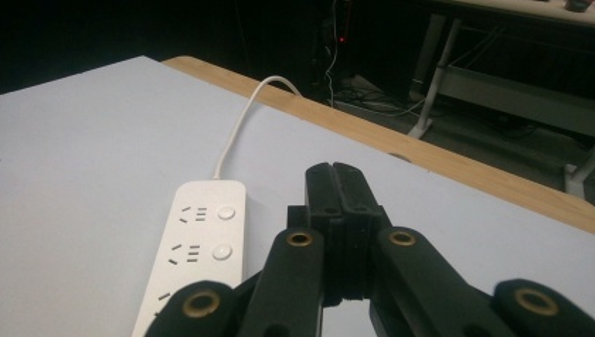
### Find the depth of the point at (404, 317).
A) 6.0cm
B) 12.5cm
A) 6.0cm

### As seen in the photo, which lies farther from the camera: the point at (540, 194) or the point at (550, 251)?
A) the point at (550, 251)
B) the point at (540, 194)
B) the point at (540, 194)

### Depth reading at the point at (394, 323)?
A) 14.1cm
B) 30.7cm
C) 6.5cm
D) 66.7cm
C) 6.5cm

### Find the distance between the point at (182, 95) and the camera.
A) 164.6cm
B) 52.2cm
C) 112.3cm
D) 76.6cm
B) 52.2cm

